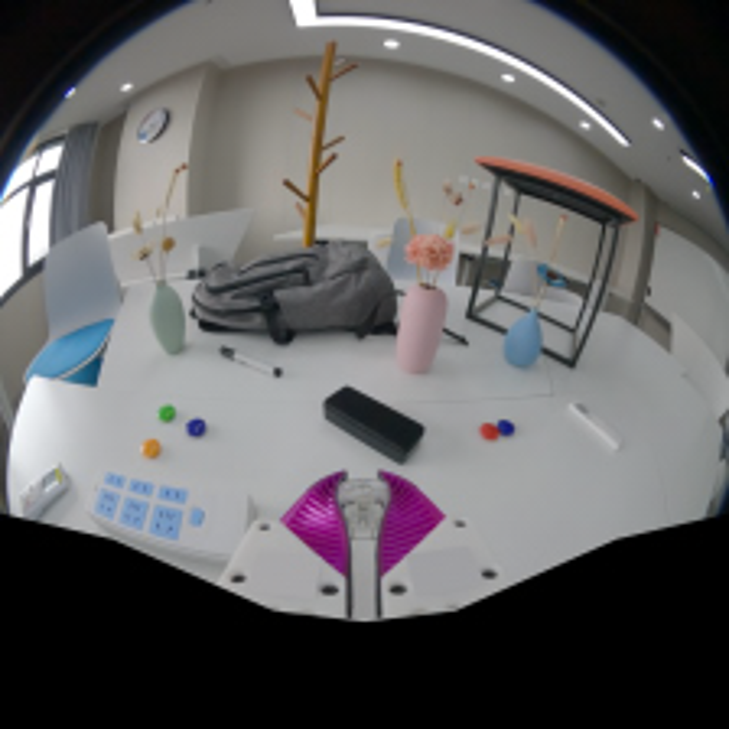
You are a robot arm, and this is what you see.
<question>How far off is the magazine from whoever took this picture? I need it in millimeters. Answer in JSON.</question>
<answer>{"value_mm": null}</answer>
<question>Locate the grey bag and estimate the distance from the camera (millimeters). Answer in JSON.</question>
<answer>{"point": [288, 301], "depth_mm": 522}</answer>
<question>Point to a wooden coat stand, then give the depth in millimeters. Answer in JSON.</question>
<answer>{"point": [320, 148], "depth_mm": 841}</answer>
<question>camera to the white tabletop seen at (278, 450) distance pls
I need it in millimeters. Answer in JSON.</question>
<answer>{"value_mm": 334}</answer>
